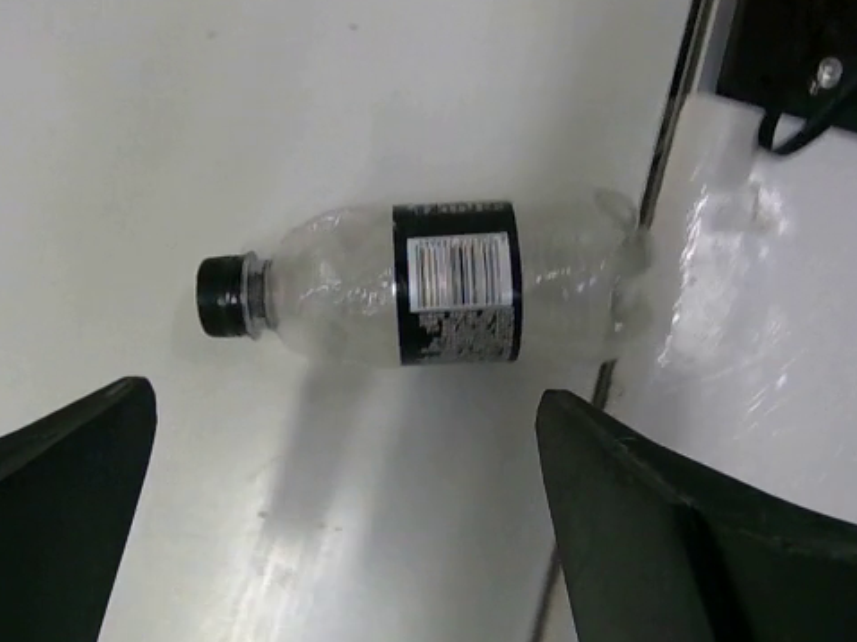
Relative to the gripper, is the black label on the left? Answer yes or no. No
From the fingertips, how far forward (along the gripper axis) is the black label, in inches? 3.2
